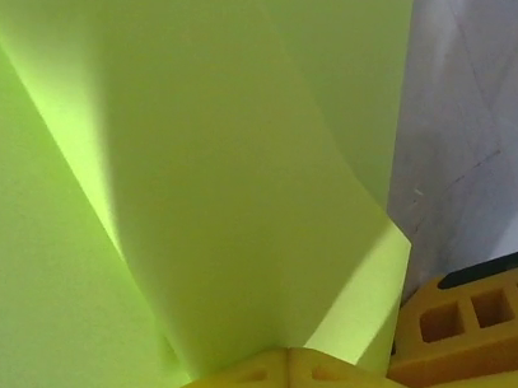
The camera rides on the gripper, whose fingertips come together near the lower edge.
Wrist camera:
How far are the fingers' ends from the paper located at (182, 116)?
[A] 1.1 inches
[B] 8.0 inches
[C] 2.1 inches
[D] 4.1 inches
[C] 2.1 inches
